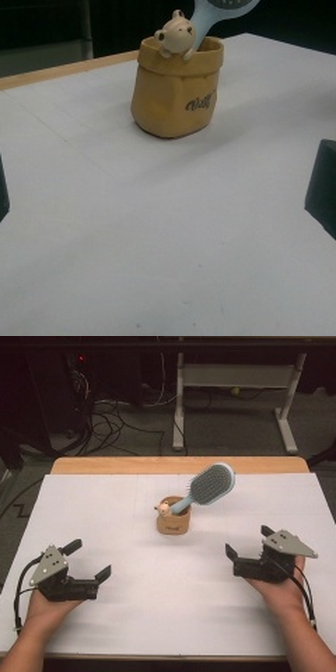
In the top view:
Input: Give me the range from the camera to the tan sack-shaped holder at (175, 85).
Output: 25.7 centimeters.
Input: How much is the distance from the spot at pixel (150, 276) to the spot at pixel (188, 174)?
Output: 9.9 centimeters.
Input: Which one is less deep in the scene, the spot at pixel (143, 158) or the spot at pixel (62, 81)?
Output: The spot at pixel (143, 158).
Input: Camera distance of the spot at pixel (101, 263)?
Output: 16.9 centimeters.
